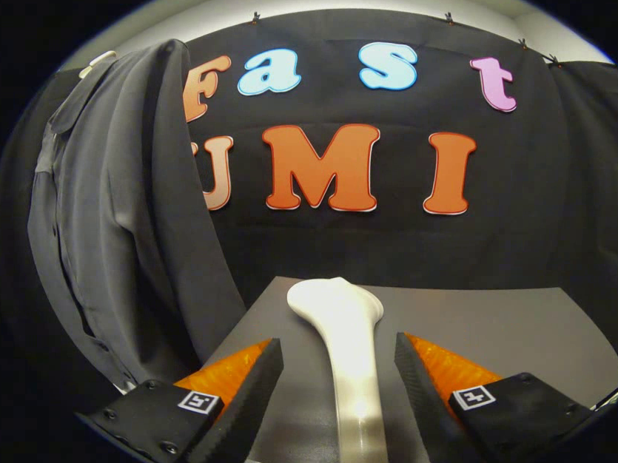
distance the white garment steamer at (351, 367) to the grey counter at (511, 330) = 230 millimetres
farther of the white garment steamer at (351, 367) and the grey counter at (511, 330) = the grey counter
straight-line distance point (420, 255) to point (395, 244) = 116 millimetres
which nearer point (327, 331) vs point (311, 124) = point (327, 331)
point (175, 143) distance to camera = 194 millimetres
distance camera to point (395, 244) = 885 millimetres
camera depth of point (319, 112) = 758 millimetres
